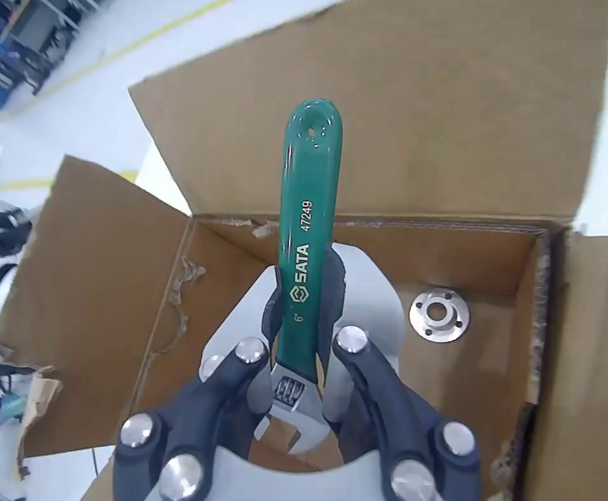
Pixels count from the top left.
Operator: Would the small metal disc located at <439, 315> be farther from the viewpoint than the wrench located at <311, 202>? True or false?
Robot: true
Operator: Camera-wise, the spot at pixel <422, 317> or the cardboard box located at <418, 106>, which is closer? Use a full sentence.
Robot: Comparing how far the spot at pixel <422, 317> and the cardboard box located at <418, 106> are from the camera, the nearer is the cardboard box located at <418, 106>.
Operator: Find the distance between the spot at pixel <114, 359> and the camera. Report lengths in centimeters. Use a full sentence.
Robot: The camera is separated from the spot at pixel <114, 359> by 25.8cm.
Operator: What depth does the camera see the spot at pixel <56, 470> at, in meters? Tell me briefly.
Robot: The spot at pixel <56, 470> sits 1.397m from the camera.
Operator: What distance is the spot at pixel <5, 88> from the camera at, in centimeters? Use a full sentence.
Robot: The distance between the lens and the spot at pixel <5, 88> is 481.8cm.
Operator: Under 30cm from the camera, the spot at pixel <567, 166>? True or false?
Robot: true
